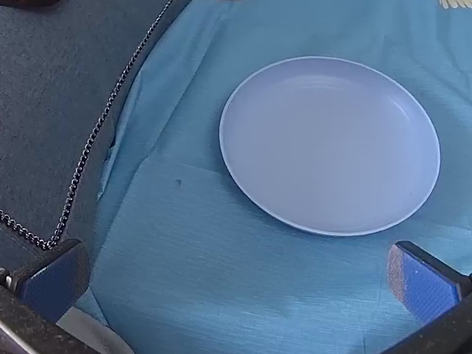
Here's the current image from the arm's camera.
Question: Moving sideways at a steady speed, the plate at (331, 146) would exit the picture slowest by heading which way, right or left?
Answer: left

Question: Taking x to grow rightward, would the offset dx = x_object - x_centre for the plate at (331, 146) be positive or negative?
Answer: positive

